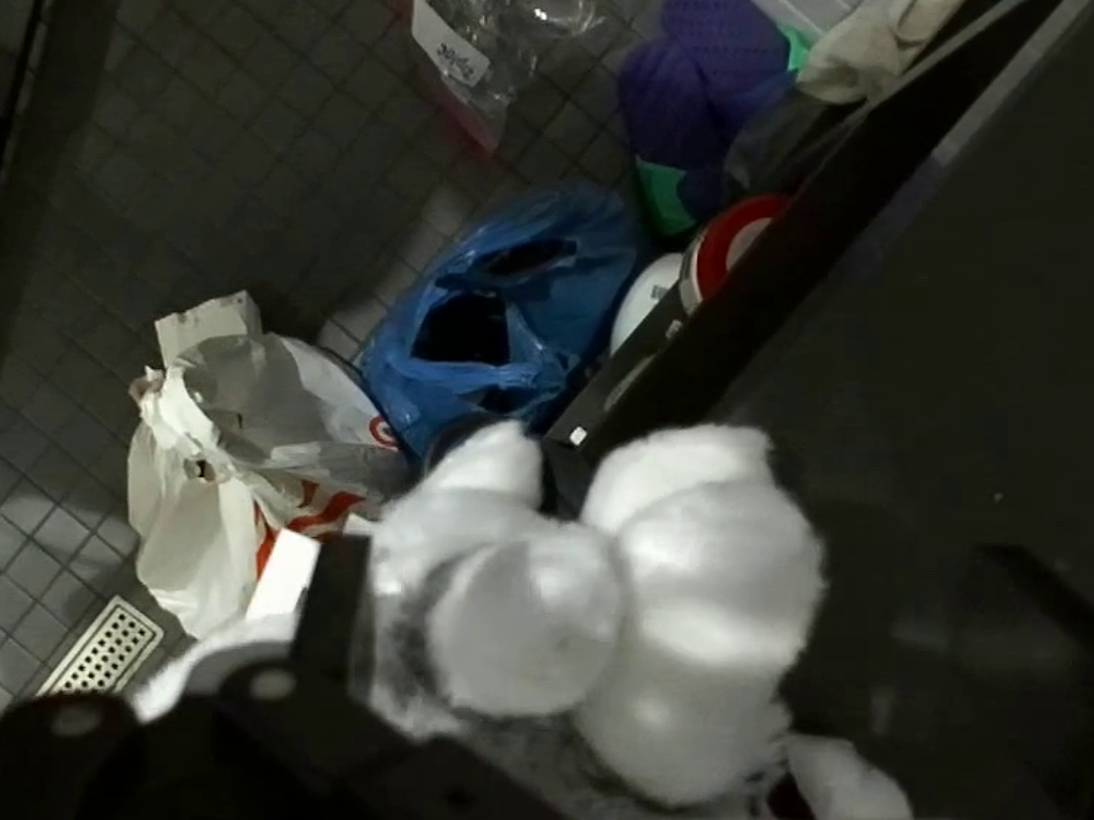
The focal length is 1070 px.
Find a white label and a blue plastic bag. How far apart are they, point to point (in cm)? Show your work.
White label: pixel (448, 48), depth ≈ 112.1 cm
Blue plastic bag: pixel (487, 340), depth ≈ 106.2 cm
Difference across the image ≈ 31.5 cm
Depth difference = 112.1 - 106.2 = 5.9 cm
Total distance = √(difference across the image² + depth difference²) = √(31.5² + 5.9²) = 32.0 cm
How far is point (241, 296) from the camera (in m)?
1.188
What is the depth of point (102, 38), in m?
1.199
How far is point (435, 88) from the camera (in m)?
1.193
